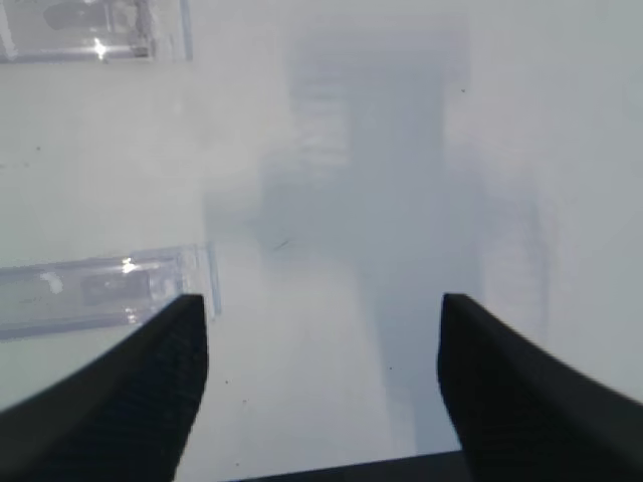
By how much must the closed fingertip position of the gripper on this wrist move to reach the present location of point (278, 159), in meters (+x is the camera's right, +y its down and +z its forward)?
(-0.022, -0.057, 0.115)

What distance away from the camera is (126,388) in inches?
3.04

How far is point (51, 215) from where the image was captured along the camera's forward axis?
227 millimetres

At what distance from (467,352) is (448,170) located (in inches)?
6.41

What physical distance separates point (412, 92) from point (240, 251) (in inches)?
4.53

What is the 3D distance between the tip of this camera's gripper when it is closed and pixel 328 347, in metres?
0.144

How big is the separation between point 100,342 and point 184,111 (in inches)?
4.72

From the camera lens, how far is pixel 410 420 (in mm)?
277

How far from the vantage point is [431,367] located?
0.272 meters

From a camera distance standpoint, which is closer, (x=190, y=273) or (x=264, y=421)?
(x=190, y=273)

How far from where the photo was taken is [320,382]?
26.4cm

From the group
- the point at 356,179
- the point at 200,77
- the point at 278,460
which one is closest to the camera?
the point at 200,77

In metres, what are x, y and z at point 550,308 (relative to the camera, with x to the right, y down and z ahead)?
(0.126, 0.046, 0.276)

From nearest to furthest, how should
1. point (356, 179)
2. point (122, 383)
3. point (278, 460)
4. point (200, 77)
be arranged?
1. point (122, 383)
2. point (200, 77)
3. point (356, 179)
4. point (278, 460)

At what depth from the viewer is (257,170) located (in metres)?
0.237

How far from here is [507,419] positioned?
0.275ft

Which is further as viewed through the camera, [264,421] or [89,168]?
[264,421]

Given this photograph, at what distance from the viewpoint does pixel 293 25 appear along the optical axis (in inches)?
8.89

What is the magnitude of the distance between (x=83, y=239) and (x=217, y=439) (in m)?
0.124

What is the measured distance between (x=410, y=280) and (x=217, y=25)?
15.6 cm

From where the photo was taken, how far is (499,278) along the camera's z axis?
0.268 m

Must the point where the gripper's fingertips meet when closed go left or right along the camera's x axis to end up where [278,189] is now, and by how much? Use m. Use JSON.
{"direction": "left", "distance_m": 0.022}

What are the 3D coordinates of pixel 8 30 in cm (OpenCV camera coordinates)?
(-13.4, -8.3, 20.9)

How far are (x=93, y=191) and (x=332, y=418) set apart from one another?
16.9cm

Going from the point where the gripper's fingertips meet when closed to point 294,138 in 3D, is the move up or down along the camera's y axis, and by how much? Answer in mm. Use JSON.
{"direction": "up", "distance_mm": 68}

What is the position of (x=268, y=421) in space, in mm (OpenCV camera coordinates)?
(-30, 105, 264)

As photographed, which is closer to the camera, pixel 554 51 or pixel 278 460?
pixel 554 51
